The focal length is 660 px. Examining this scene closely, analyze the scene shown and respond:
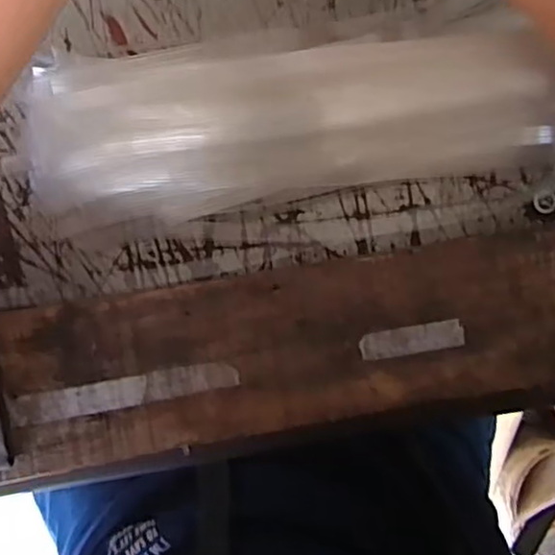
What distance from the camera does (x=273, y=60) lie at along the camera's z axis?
322 mm

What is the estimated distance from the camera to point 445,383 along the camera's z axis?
11.05 inches

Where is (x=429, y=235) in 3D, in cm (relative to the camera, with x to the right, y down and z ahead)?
(7.7, -2.1, 32.8)

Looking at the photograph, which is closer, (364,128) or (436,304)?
(436,304)

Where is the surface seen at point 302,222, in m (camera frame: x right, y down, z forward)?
(0.013, -0.028, 0.327)

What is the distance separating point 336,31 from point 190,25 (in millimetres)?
74

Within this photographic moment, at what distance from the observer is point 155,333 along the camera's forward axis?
0.907 feet

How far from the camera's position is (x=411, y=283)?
279 mm

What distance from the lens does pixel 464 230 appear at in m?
0.33

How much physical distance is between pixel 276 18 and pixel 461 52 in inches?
3.74

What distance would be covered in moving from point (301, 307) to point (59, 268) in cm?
12.7

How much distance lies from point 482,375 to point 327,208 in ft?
0.36

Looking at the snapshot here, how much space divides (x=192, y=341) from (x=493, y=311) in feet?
0.42

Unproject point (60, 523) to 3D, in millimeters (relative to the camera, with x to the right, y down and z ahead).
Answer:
(-175, 198, 552)

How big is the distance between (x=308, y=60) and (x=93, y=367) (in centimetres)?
17.7

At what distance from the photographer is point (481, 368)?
28.0cm

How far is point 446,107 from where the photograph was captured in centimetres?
30.7

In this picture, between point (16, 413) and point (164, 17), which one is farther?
point (164, 17)

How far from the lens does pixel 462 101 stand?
303 mm

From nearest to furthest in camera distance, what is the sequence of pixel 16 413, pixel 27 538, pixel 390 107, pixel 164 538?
pixel 16 413 → pixel 390 107 → pixel 164 538 → pixel 27 538

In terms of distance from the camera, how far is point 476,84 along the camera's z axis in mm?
298

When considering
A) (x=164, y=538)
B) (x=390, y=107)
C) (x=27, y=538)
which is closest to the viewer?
(x=390, y=107)
